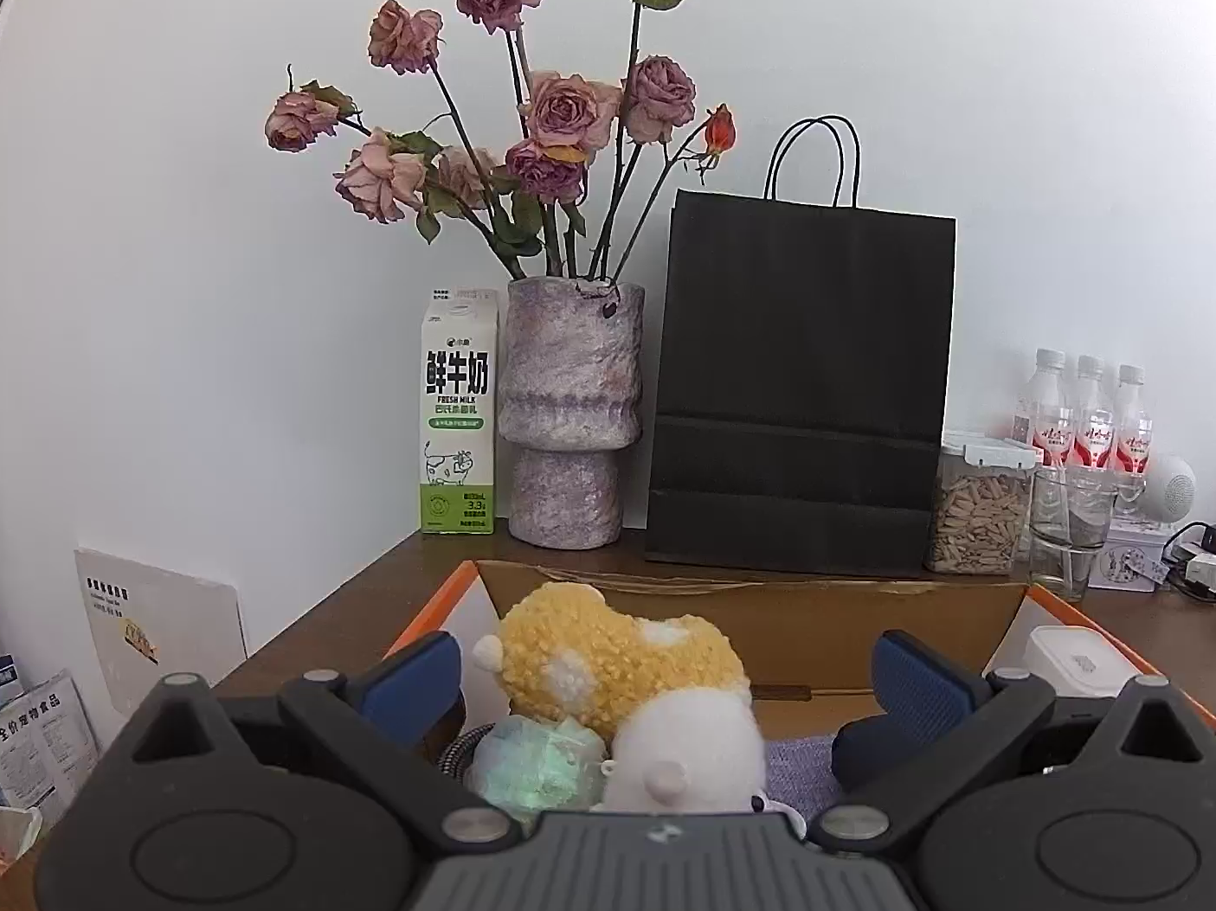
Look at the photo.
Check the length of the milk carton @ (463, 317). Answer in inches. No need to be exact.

I'd guess 9 in.

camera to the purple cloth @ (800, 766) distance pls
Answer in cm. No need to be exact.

About 27 cm.

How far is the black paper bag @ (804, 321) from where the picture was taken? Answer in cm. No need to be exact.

Its depth is about 53 cm.

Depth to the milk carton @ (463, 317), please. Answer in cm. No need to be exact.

That's 56 cm.

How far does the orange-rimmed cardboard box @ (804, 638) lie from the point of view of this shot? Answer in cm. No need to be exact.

I'd estimate 34 cm.

